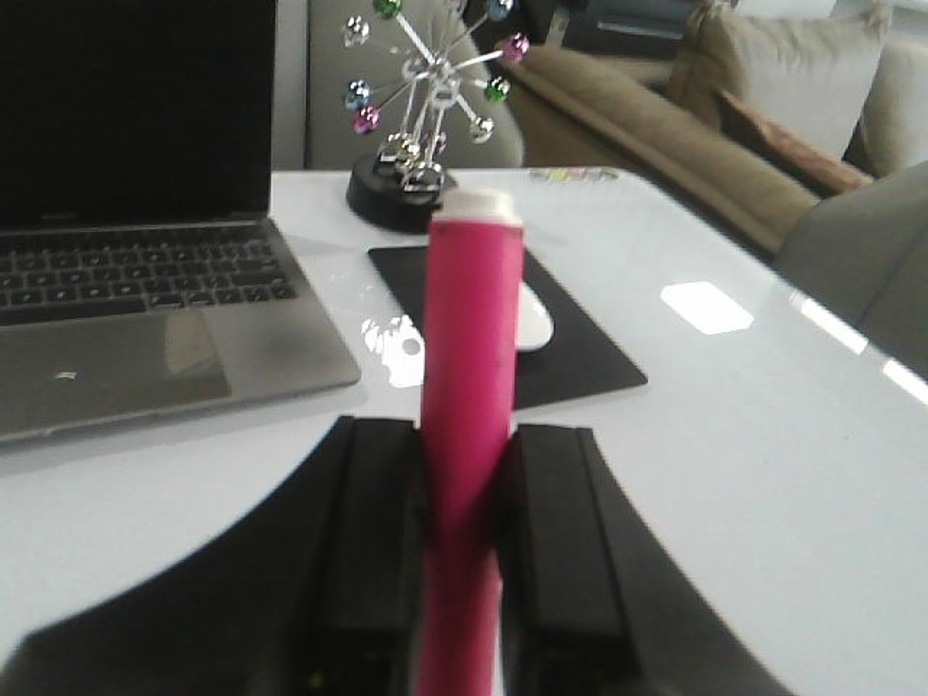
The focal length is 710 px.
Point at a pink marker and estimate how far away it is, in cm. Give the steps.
Location: (474, 232)
Edges: (423, 441), (504, 445)
Size in pixels = sqrt((504 - 423)**2 + (445 - 441)**2) = 81 px
Actual size ~ 1.2 cm
Distance = focal length * actual size / size in pixels = 710 * 1.2 / 81 = 10.5 cm
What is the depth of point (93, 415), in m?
0.385
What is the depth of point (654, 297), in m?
0.668
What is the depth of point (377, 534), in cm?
8.7
